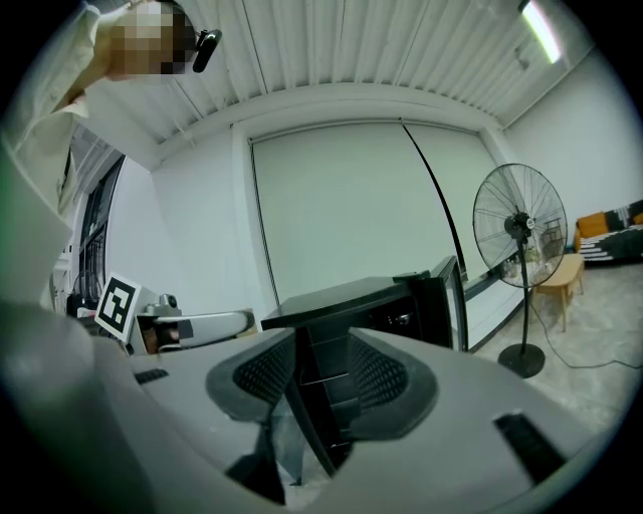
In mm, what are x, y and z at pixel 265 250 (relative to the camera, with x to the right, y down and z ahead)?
(-429, -21, 1145)

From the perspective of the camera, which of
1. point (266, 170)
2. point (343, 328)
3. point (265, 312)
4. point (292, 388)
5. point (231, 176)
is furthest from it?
point (266, 170)

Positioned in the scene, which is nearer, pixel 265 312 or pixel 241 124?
pixel 265 312

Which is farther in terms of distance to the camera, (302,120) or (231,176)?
(302,120)

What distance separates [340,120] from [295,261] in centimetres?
152.2

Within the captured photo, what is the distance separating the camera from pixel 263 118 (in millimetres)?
1122

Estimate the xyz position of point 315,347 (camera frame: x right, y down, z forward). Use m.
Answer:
(-0.017, 0.349, 0.504)

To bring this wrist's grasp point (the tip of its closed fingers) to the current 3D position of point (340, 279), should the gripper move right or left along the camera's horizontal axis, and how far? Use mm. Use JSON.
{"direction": "right", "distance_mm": 154}

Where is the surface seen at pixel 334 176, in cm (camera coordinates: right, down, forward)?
(11.7, -66.9, 122.8)

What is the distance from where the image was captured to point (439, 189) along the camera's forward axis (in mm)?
1226

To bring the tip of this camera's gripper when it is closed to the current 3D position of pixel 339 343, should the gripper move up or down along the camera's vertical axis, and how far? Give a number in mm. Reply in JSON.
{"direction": "down", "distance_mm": 276}

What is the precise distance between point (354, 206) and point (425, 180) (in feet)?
2.740

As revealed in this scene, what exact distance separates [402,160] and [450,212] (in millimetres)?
703

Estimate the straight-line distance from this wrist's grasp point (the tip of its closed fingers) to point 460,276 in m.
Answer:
0.667

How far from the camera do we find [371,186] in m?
1.219

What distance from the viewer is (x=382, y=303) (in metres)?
0.310

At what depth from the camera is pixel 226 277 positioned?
3.061ft

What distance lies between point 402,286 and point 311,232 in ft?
3.011

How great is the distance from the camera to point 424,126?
1.348 metres

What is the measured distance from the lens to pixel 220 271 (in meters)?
0.938

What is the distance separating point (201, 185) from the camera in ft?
3.385

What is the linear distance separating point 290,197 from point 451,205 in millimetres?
1557

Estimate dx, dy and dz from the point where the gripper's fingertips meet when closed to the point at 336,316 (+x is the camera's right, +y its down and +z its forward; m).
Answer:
(0.039, 0.080, 0.196)

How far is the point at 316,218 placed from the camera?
1180 millimetres

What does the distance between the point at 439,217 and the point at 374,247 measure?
0.757 m

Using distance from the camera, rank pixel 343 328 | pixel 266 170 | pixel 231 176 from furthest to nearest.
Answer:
pixel 266 170
pixel 231 176
pixel 343 328

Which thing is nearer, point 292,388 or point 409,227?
point 292,388
